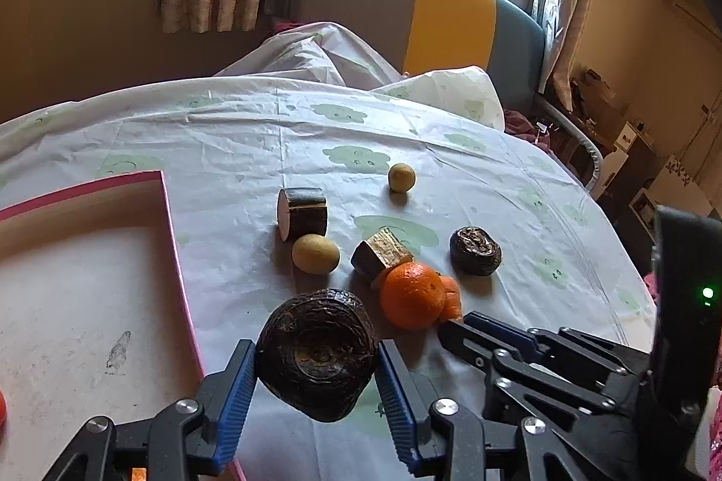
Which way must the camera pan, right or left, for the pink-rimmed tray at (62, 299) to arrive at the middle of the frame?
left

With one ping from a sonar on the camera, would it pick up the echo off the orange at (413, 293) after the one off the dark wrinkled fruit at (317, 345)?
yes

